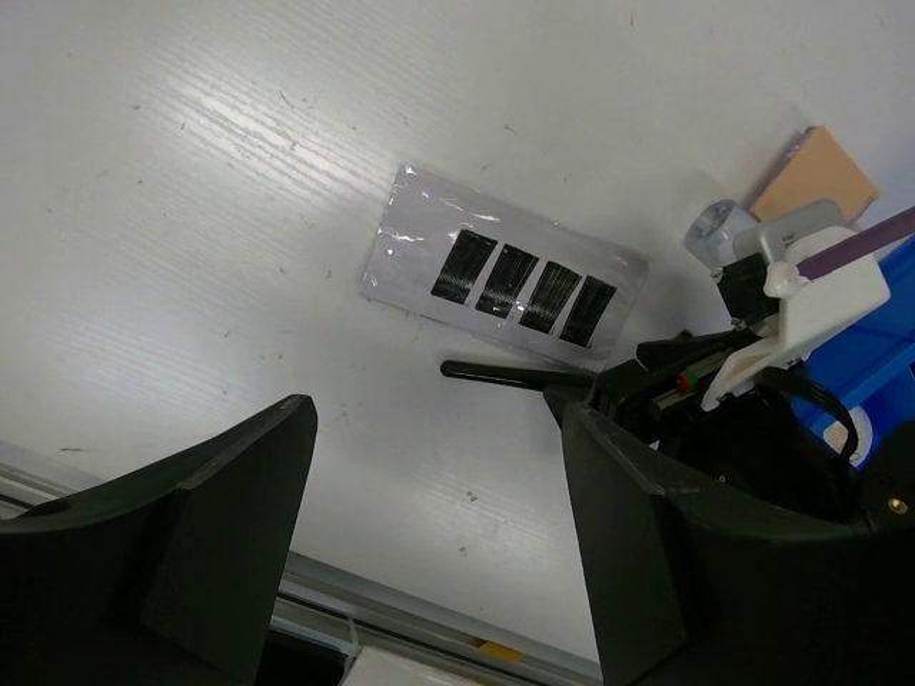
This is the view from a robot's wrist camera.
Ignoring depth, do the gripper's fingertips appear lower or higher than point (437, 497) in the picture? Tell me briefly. In the picture, the gripper's fingertips appear higher than point (437, 497).
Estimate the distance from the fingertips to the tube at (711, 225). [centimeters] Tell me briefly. My estimate: 27.6 centimetres.
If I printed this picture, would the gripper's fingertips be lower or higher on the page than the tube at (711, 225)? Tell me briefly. In the picture, the gripper's fingertips appear lower than the tube at (711, 225).
